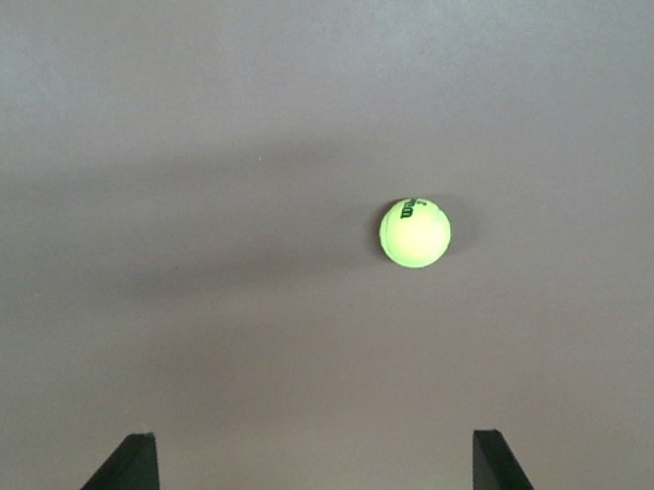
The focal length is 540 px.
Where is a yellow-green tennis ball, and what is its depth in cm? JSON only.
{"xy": [413, 233], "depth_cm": 50.4}
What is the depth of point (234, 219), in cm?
55.6
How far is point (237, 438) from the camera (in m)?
0.645
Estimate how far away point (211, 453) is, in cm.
65.2
